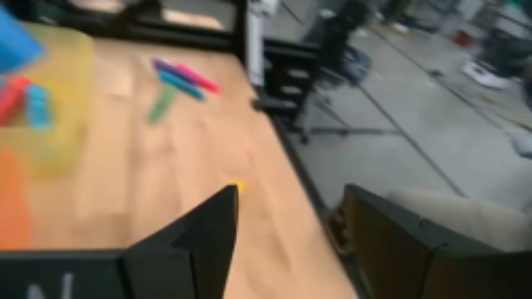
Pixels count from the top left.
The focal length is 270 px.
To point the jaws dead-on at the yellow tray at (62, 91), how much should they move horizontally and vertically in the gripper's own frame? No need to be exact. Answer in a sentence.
Go 27 centimeters left and 1 centimeter up.
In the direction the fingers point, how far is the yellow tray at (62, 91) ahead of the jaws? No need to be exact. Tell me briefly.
Close to 25 centimeters.
